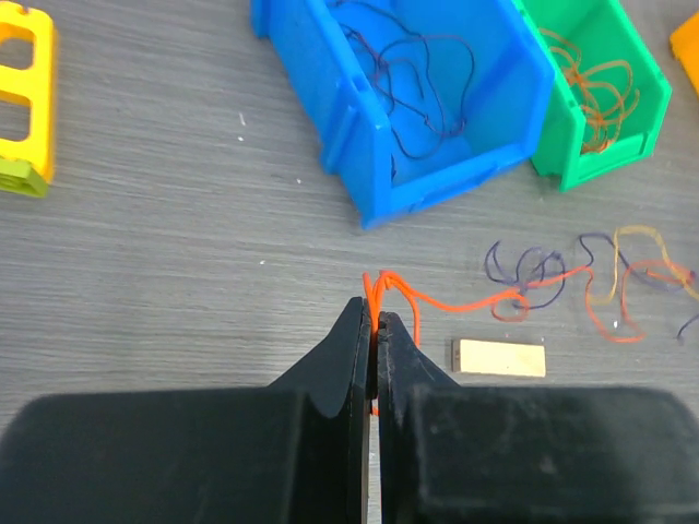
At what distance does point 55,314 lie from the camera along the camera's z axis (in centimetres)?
31.3

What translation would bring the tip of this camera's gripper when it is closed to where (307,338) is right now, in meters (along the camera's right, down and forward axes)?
(-0.038, 0.037, 0.195)

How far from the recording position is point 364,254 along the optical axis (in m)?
0.372

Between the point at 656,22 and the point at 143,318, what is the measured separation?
64.8 centimetres

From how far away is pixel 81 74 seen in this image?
1.189 feet

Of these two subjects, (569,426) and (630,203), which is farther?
(630,203)

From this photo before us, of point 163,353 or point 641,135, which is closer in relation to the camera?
point 163,353

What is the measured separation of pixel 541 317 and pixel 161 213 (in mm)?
313

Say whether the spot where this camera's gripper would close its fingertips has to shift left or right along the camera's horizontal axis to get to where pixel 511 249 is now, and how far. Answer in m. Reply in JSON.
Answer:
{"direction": "right", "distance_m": 0.135}

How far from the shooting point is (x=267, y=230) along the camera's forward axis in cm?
36.0

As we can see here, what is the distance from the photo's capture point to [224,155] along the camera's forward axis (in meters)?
0.369

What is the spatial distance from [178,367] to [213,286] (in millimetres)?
59

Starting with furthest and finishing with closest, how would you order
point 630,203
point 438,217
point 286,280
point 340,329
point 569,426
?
point 630,203 > point 438,217 > point 286,280 > point 340,329 > point 569,426

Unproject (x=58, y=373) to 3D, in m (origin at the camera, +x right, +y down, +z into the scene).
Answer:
(-0.180, 0.069, 0.304)

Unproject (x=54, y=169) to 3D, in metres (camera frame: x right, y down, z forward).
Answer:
(-0.203, -0.064, 0.338)

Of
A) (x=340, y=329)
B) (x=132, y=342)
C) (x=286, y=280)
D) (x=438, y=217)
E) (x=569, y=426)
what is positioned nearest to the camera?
(x=569, y=426)

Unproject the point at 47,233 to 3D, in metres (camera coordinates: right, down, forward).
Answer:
(-0.200, -0.019, 0.326)

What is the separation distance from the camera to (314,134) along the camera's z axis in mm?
392

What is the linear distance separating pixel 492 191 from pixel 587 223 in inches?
4.02

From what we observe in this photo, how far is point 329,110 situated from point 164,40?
160 mm

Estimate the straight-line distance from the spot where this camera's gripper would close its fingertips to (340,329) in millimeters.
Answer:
30

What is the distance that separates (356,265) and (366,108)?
130mm

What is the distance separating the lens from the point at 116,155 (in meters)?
0.351

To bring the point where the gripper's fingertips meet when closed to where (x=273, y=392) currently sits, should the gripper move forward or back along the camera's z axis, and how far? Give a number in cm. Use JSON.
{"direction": "back", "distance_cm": 11.4}

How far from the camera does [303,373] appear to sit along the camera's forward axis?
0.092m

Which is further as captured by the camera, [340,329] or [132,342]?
[132,342]

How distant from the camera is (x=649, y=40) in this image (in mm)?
532
